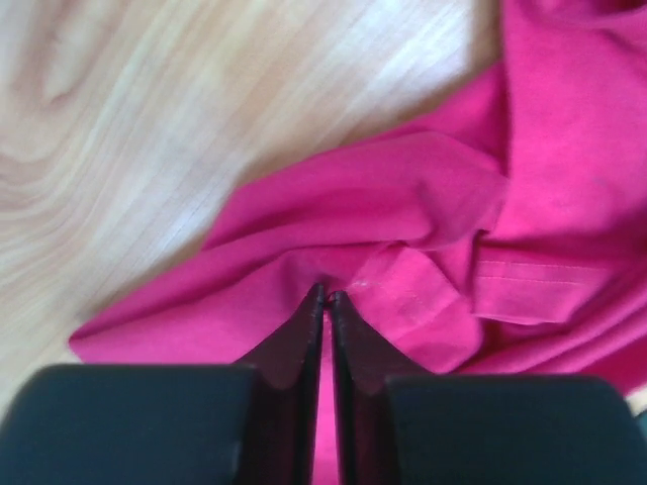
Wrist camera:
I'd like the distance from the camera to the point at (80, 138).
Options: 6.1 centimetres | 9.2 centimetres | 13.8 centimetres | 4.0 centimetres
13.8 centimetres
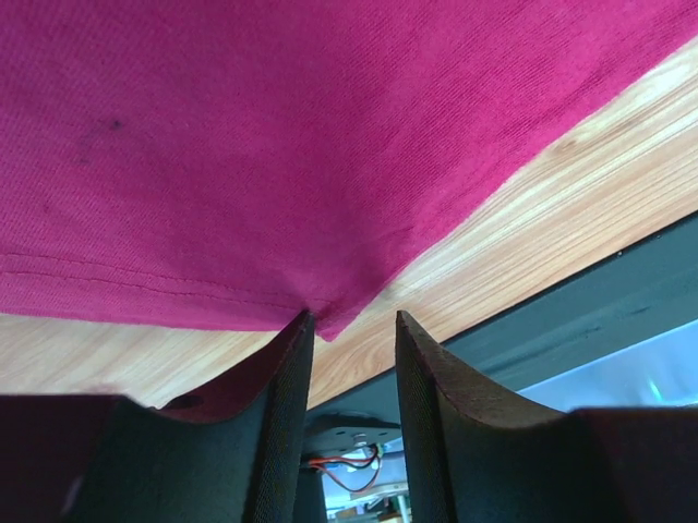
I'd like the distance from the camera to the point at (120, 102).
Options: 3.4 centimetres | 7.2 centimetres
7.2 centimetres
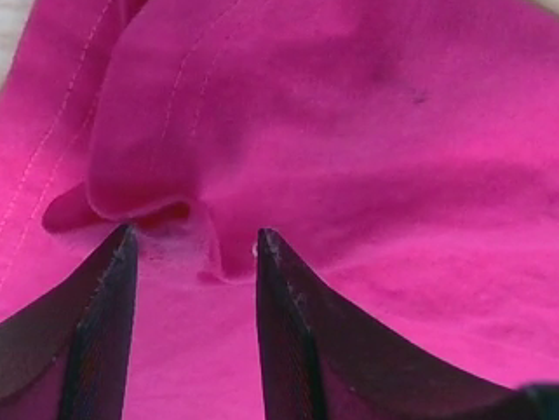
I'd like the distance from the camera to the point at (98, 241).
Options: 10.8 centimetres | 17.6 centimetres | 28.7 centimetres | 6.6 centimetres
17.6 centimetres
